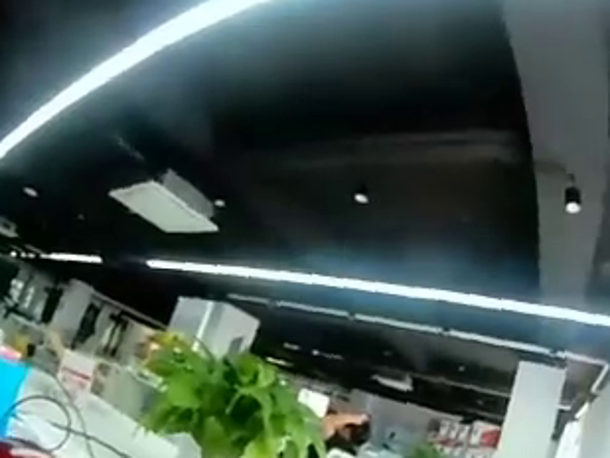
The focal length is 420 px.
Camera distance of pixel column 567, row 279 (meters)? 3.061 meters
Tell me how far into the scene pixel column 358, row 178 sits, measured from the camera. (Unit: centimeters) 316.7 centimeters
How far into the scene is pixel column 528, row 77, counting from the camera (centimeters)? 187.1 centimeters
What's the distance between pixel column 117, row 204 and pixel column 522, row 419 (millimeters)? 5571 millimeters
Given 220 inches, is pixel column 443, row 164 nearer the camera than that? yep
